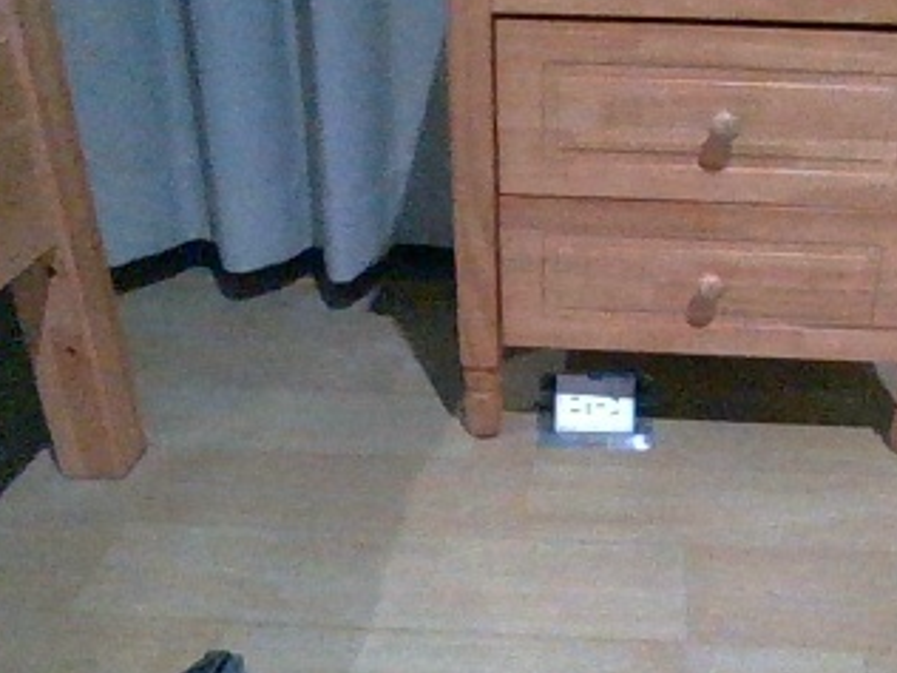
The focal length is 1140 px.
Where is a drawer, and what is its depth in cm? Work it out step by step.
Location: (611, 109)
Endpoints: (723, 203), (731, 27)
Apparent size = √((731 - 723)² + (203 - 27)²) = 176 px
Real size ≈ 13.8 cm
Depth = focal length · real size / apparent size = 1140 · 13.8 / 176 = 89.4 cm
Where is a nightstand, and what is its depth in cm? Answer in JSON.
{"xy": [730, 72], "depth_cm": 89.1}
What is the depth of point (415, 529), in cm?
101.0
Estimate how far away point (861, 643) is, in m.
0.891
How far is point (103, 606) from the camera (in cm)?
91.3
